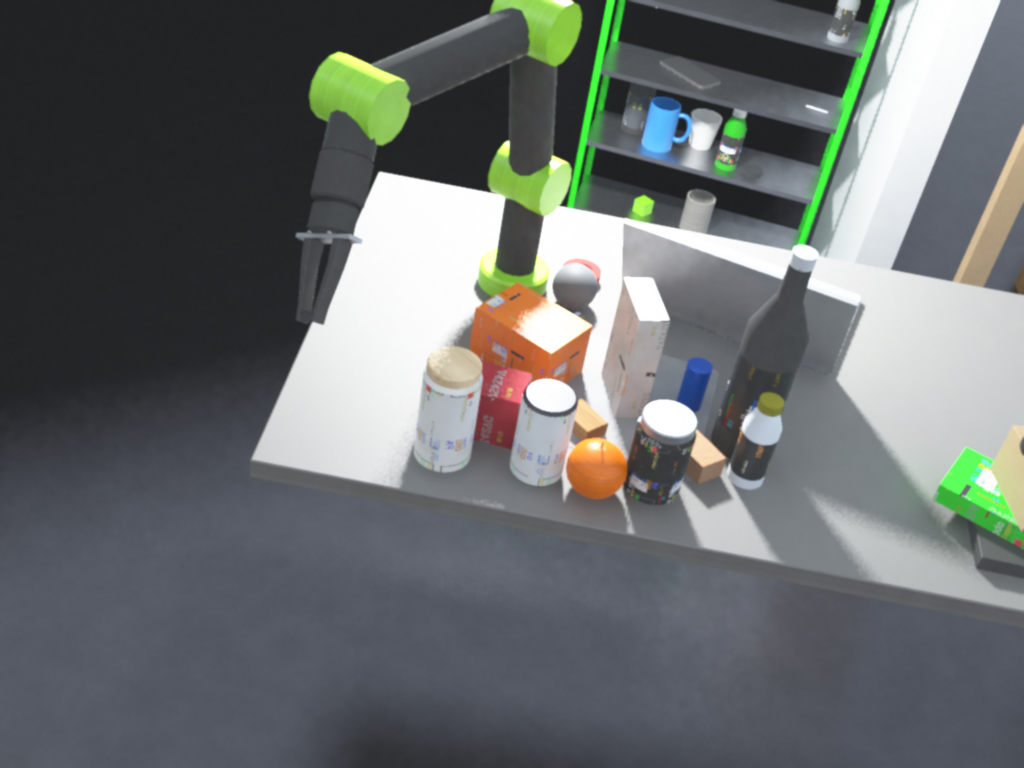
From the camera, how far is the jar at (448,409)?
141 cm
Can you tell how far the can at (543,432) is from the camera?
143 cm
Is the laptop at (731,289) nearer to the point the photo was taken from than pixel (353,131)?
no
Which has the lower depth value, the ball at (574,286) or pixel (239,24)?
the ball at (574,286)
Would you say pixel (489,400) lies more than 80 cm from where the camera is?
yes
Distance of pixel (102,563) from the lens?
224 cm
Give me the range from the camera to pixel (469,448).
148 cm
For pixel (523,257) and pixel (990,521), how much farther from the camera is the first?
24 cm
